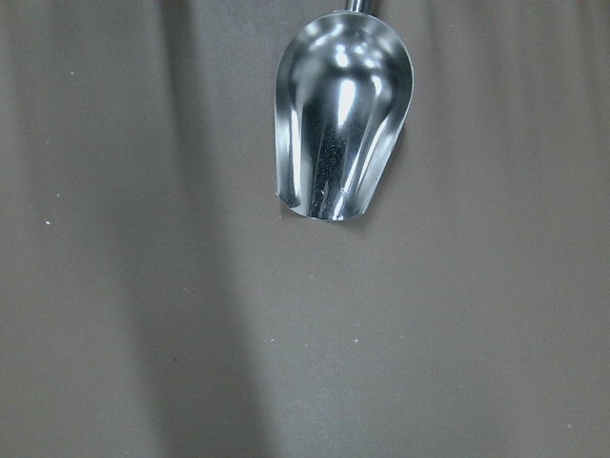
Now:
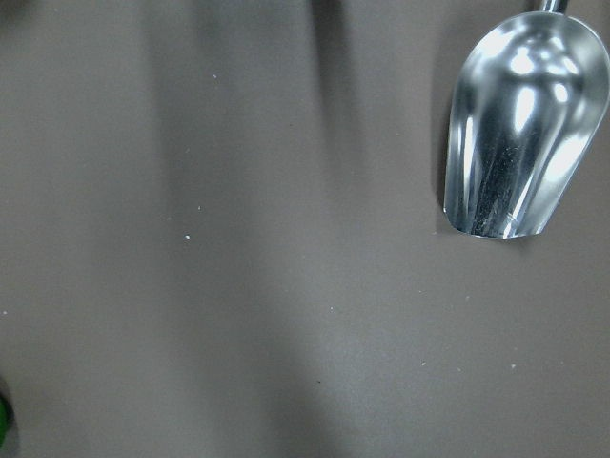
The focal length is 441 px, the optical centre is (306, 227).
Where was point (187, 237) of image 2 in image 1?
[47, 222]
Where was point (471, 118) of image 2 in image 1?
[296, 111]
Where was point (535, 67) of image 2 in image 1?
[353, 61]
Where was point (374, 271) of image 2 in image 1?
[223, 253]
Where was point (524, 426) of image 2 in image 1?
[369, 400]
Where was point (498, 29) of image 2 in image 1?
[314, 26]
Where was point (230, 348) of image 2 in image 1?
[88, 328]
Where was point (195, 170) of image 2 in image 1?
[54, 159]
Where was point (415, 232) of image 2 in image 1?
[260, 216]
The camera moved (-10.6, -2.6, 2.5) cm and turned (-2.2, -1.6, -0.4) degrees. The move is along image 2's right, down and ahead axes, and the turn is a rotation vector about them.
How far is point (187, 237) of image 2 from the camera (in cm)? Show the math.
In image 1: (47, 222)
Lens distortion: small
With the camera's turn undone = (47, 222) rotated by (2.2, 1.6, 0.4) degrees = (63, 204)
Shift in x = 63 − 187 = -124 px
Pixels from centre = 63 − 306 = -243 px
Depth = (focal length × move right − pixels from centre × move ahead) ÷ shift = (441 × (-10.6) − (-243) × 2.5) ÷ (-124) = (-4674.6 − (-607.5)) ÷ (-124) = -4067.1 ÷ (-124) = 32.8 cm
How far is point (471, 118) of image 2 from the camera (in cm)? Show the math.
In image 1: (296, 111)
Lens distortion: small
With the camera's turn undone = (296, 111) rotated by (2.2, 1.6, 0.4) degrees = (309, 93)
Shift in x = 309 − 471 = -162 px
Pixels from centre = 309 − 306 = 3 px
Depth = (focal length × move right − pixels from centre × move ahead) ÷ shift = (441 × (-10.6) − 3 × 2.5) ÷ (-162) = (-4674.6 − 7.5) ÷ (-162) = -4682.1 ÷ (-162) = 28.9 cm
